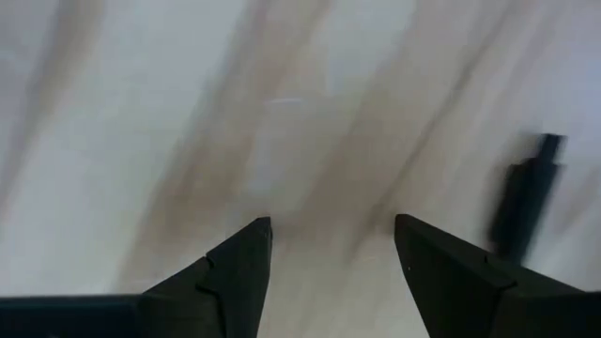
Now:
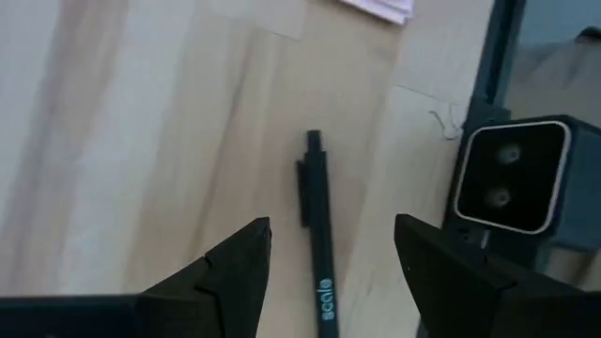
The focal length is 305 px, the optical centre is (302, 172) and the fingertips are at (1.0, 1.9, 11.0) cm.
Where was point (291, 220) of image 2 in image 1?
[477, 231]
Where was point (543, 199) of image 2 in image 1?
out of view
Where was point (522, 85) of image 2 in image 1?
out of view
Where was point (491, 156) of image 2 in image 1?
out of view
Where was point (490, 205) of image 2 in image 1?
out of view
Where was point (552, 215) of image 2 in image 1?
out of view
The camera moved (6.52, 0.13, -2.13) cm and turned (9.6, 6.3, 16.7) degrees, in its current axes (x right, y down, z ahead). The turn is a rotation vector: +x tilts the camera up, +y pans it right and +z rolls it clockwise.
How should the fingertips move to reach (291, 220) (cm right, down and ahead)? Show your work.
In image 1: (477, 231)
Lens distortion: small
Corrected for the turn = (477, 231) rotated by (-9.6, -6.3, -16.7) degrees = (456, 233)
Parallax in x = 456 - 291 = 165 px
Pixels from centre = 456 - 302 = 154 px
Depth = (focal length · move right - pixels from centre · move ahead) / parallax = (305 · 6.52 - 154 · (-2.13)) / 165 = (1988.6 - (-328.02)) / 165 = 2316.62 / 165 = 14.0 cm
Right of the camera = (x - centre x) · depth / focal length = (291 - 302) · 14.0 / 305 = -0.5 cm
Down from the camera = (y - centre y) · depth / focal length = (220 - 172) · 14.0 / 305 = 2.2 cm
Offset = (right, down, depth) - fingertips = (-0.5, 2.2, 14.0) - (1.0, 1.9, 11.0) = (-1.5, 0.3, 3.0) cm
Would closing now pinch that exact spot? no
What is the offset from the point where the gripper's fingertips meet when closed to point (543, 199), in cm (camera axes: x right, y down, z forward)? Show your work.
In image 1: out of view, so can't triangulate
Depth by eye ≈ 10.6 cm
Right of the camera = (x - centre x) · depth / focal length = (543 - 302) · 10.6 / 305 = 8.4 cm
Down from the camera = (y - centre y) · depth / focal length = (199 - 172) · 10.6 / 305 = 0.9 cm
Offset = (right, down, depth) - fingertips = (8.4, 0.9, 10.6) - (1.0, 1.9, 11.0) = (7.4, -1.0, -0.4) cm
Would closing now pinch that exact spot? no
